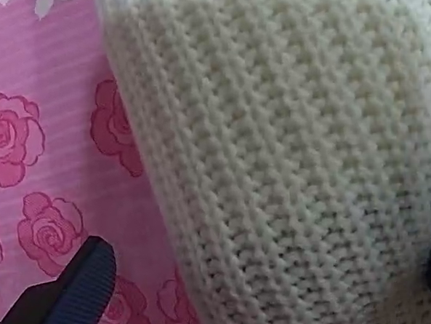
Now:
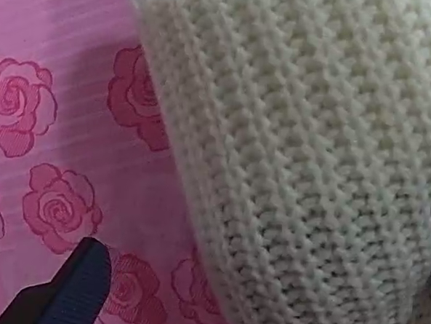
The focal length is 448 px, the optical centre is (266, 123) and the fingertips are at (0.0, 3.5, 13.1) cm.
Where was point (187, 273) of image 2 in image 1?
[172, 292]
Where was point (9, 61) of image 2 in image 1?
out of view
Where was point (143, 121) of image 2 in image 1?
[124, 150]
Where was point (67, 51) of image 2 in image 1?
[52, 84]
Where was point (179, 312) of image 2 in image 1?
out of view
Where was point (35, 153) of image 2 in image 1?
[26, 182]
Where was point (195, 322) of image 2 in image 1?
out of view
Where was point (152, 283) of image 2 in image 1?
[140, 302]
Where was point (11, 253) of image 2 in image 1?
[10, 276]
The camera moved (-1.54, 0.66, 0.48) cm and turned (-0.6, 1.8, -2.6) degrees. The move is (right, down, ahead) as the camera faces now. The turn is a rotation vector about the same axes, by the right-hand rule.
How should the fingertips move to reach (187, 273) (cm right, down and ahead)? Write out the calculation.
Same point in image 1: (172, 292)
Lens distortion: too large to triangulate
Depth ≈ 15.5 cm
Right of the camera ≈ -2.9 cm
Down from the camera ≈ 5.5 cm
Offset = (right, down, depth) - fingertips = (-2.9, 5.5, 15.5) - (0.0, 3.5, 13.1) = (-2.9, 2.0, 2.4) cm
Between the fingers? no
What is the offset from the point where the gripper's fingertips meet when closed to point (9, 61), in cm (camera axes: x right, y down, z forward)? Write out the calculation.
Same point in image 1: out of view, so can't triangulate
Depth ≈ 16.6 cm
Right of the camera ≈ -10.9 cm
Down from the camera ≈ -2.6 cm
Offset = (right, down, depth) - fingertips = (-10.9, -2.6, 16.6) - (0.0, 3.5, 13.1) = (-10.9, -6.1, 3.5) cm
Between the fingers? no
